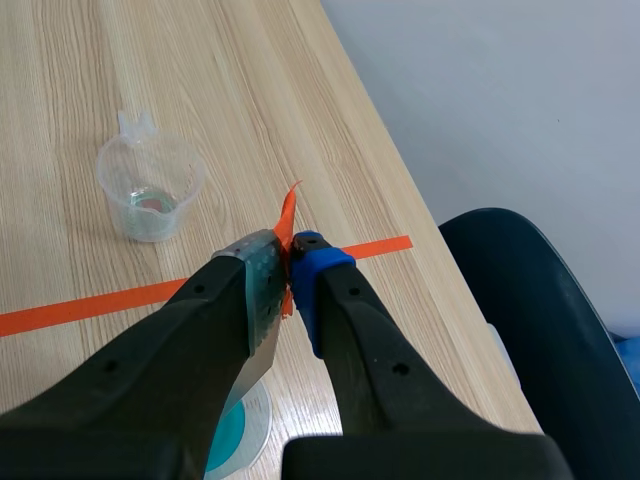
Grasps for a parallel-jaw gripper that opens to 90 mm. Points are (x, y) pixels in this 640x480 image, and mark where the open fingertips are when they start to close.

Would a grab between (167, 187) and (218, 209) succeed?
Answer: Yes

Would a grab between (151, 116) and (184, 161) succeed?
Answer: No

